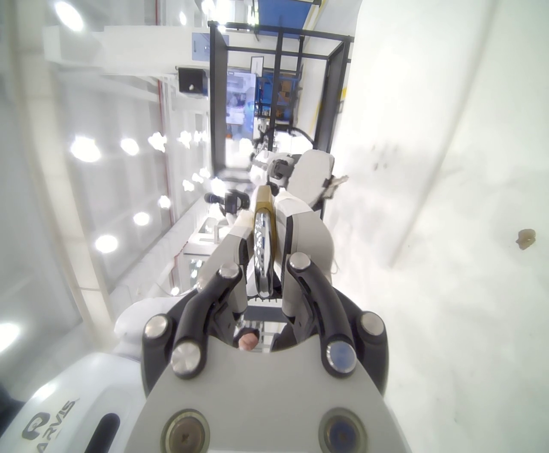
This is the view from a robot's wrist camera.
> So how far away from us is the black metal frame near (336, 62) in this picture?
about 1209 millimeters
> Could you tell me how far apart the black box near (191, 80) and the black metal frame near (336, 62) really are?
about 3479 millimeters
